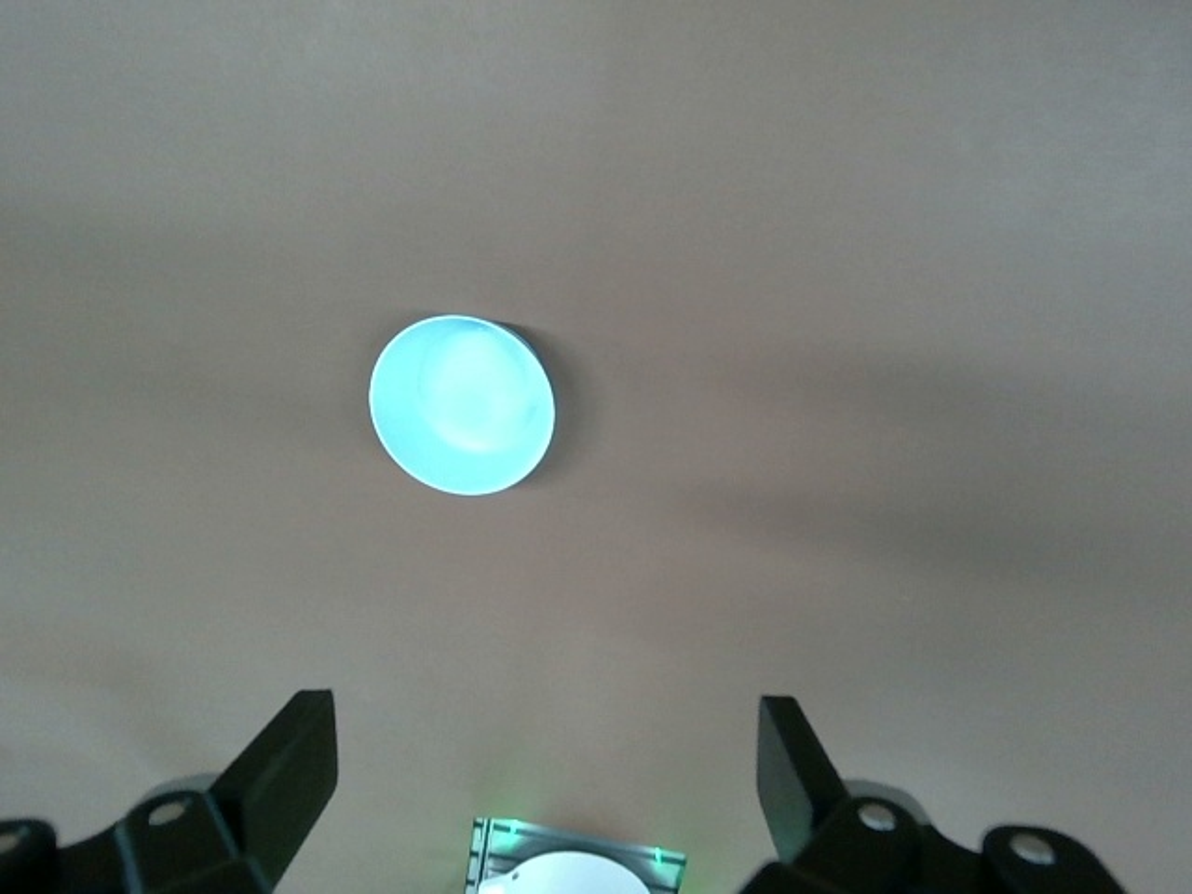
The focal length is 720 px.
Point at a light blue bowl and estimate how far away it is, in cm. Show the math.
Location: (460, 399)
Edge pixels: (371, 405), (554, 405)
Apparent span = 554 − 371 = 183 px
Actual span ≈ 11.8 cm
Depth = focal length × actual span ÷ apparent span = 720 × 11.8 ÷ 183 = 46.4 cm
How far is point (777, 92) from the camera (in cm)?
41.1
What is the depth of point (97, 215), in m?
0.467
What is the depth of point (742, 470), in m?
0.499
